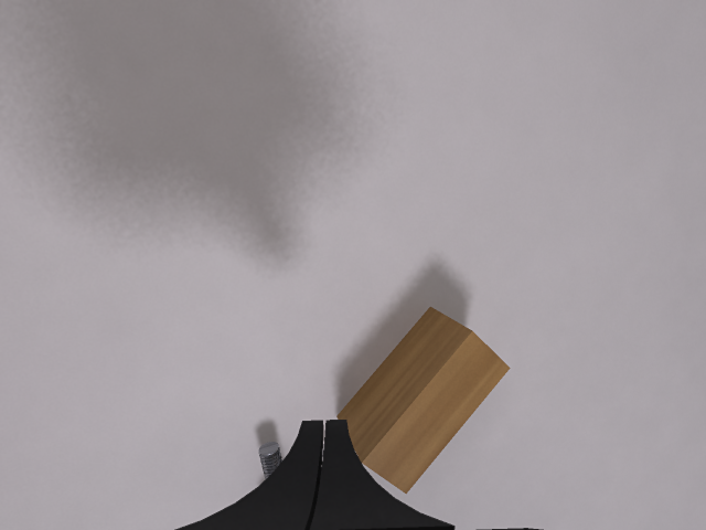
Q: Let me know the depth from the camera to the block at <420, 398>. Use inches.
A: 6.1 in.
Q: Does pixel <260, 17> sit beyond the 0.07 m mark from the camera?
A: Yes.
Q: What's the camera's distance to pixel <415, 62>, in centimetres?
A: 16.4 cm.
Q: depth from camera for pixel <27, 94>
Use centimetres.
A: 12.9 cm.
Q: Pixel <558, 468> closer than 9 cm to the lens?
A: No.
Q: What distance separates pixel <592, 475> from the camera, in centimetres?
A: 23.7 cm.
